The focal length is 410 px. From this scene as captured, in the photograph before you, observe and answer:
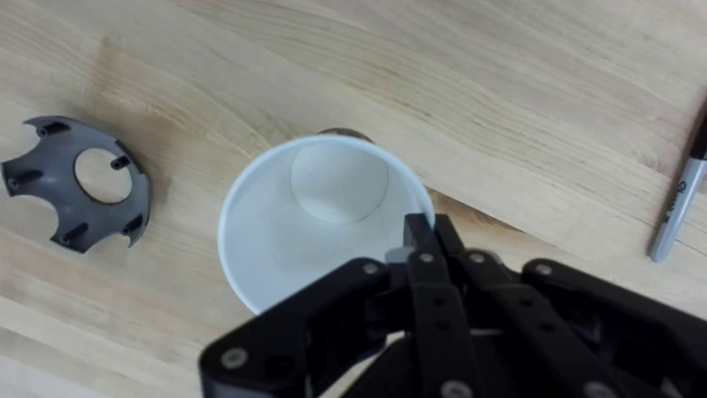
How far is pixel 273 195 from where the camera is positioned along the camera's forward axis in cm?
22.4

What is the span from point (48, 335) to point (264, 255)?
0.380 metres

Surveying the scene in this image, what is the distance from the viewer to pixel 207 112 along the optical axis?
0.313 meters

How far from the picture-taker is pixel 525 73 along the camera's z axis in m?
0.279

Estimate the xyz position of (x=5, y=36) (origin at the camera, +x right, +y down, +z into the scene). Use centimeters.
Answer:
(-26.4, -12.3, 30.5)

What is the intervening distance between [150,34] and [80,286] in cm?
25.7

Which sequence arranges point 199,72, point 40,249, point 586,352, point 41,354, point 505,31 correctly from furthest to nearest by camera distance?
point 41,354 > point 40,249 > point 199,72 > point 505,31 > point 586,352

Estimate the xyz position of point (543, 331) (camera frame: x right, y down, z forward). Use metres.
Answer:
(0.040, 0.029, 0.088)

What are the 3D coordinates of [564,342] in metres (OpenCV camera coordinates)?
(0.043, 0.029, 0.083)

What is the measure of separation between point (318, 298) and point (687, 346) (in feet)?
0.280

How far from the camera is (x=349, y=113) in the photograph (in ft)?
0.989

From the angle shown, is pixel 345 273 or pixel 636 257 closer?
pixel 345 273

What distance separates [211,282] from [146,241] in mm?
69

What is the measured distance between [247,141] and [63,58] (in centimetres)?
15.0

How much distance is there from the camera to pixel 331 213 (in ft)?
0.836

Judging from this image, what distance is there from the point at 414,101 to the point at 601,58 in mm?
125

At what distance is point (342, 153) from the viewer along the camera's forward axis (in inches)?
9.59

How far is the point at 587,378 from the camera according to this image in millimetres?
72

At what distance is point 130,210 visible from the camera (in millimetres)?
345

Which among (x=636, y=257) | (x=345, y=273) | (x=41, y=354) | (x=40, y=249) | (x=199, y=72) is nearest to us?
(x=345, y=273)

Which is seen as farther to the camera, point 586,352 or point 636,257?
point 636,257

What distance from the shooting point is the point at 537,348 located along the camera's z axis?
0.082 meters
